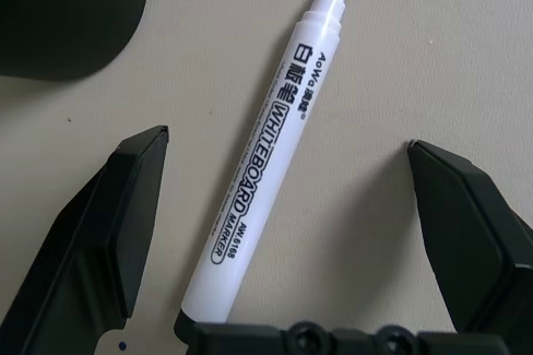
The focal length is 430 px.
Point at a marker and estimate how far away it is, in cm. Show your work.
Pixel: (268, 142)
Edges: (249, 139), (292, 156)
Size in pixels = √((292 − 249)² + (156 − 139)²) = 46 px
True size ≈ 1.4 cm
Distance from the camera = focal length × true size ÷ size in pixels = 430 × 1.4 ÷ 46 = 13.1 cm
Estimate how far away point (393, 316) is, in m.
0.128
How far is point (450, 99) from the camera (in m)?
0.125
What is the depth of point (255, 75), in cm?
13.4
